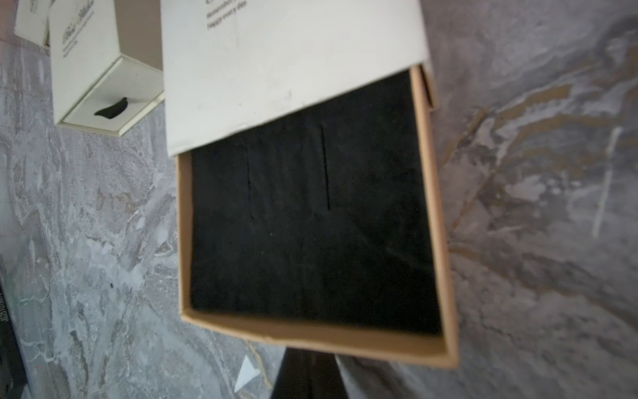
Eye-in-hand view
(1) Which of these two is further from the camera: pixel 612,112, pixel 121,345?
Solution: pixel 121,345
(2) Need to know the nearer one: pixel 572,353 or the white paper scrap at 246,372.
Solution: pixel 572,353
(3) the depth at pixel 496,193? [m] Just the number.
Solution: 0.079
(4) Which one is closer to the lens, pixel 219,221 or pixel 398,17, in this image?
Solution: pixel 398,17
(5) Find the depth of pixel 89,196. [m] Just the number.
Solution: 0.205
